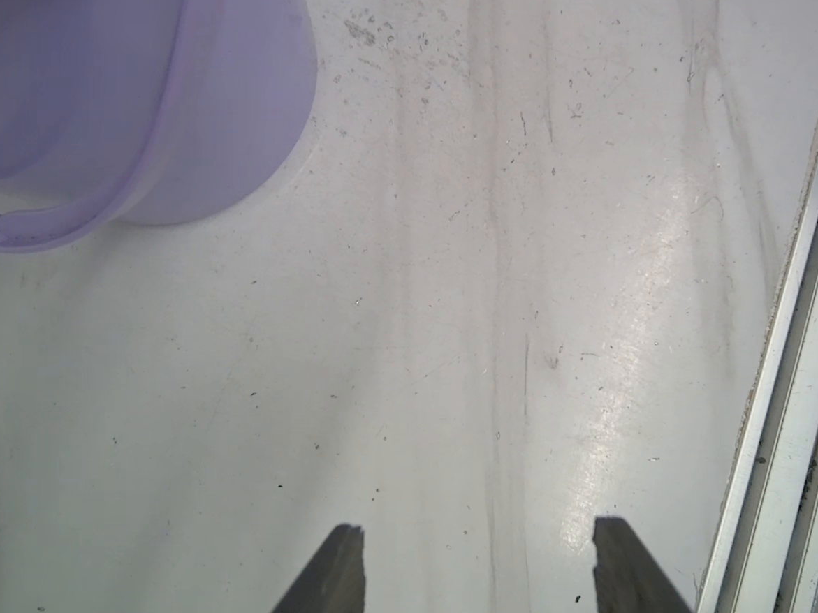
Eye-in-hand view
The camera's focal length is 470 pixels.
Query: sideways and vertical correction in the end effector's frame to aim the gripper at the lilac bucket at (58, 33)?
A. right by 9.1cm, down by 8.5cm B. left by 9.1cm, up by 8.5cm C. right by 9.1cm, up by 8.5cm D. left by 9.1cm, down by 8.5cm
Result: B
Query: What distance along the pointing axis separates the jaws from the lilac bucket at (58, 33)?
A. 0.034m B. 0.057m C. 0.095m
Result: B
